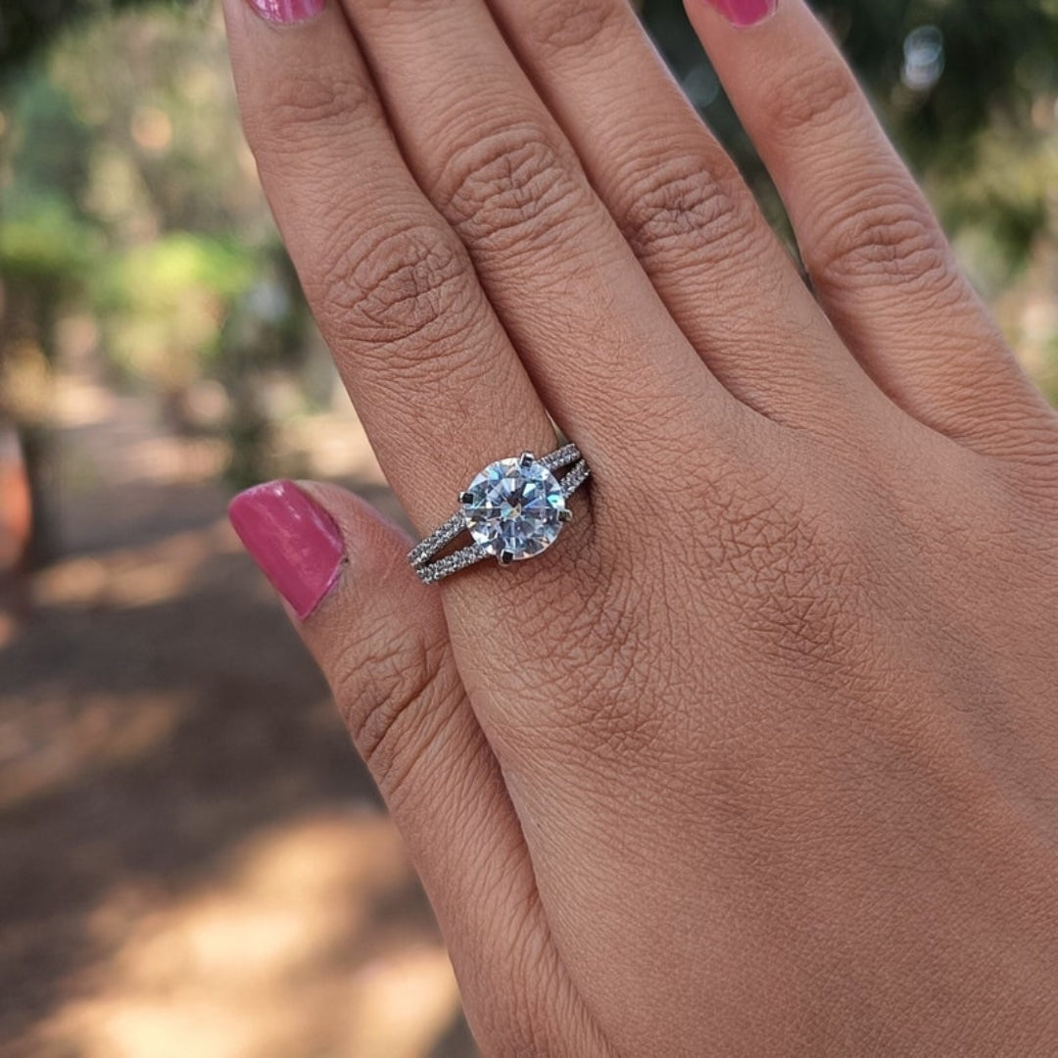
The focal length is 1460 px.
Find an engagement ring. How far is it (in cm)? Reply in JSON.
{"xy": [504, 512], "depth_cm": 13.2}
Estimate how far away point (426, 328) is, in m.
0.140
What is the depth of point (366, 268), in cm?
14.2
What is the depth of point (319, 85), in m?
0.143
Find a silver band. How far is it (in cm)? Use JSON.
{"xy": [484, 548], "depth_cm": 13.4}
